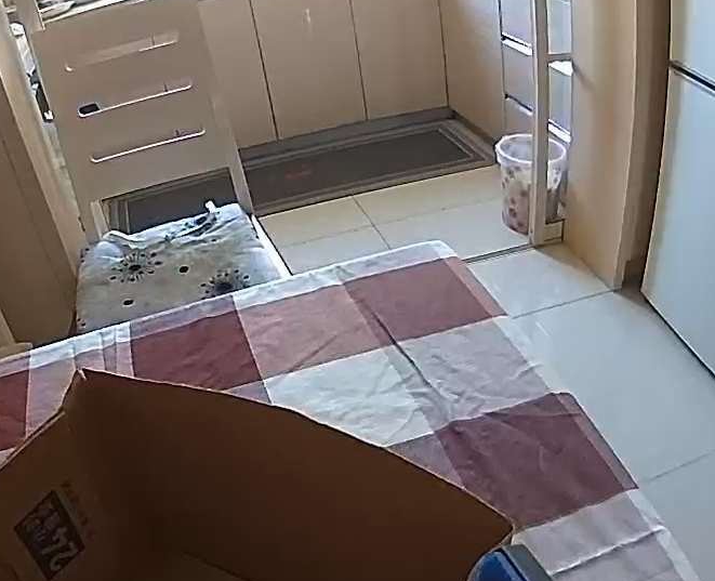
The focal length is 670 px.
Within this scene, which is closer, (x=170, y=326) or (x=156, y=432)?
(x=156, y=432)

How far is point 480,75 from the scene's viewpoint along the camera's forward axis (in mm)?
2387

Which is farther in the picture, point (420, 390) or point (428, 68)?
point (428, 68)

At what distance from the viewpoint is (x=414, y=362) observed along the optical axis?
547mm

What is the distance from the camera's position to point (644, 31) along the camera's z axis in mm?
1366

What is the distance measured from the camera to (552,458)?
457 millimetres

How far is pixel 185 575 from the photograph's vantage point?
38.5 centimetres

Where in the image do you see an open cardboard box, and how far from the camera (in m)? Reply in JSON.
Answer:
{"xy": [288, 477], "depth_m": 0.307}

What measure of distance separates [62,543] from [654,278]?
1.653m

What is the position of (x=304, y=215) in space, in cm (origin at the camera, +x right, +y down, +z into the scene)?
(-17.4, -25.1, 223.1)

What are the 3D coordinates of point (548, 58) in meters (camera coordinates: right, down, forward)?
(0.535, -0.623, 1.676)

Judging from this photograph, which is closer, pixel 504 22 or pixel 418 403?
pixel 418 403

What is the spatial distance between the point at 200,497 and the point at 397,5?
2448 mm

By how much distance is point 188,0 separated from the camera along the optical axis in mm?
1229

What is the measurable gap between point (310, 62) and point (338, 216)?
0.704 meters

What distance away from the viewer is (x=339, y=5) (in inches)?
93.98

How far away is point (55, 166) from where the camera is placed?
132.5cm

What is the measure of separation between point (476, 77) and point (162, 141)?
1482mm
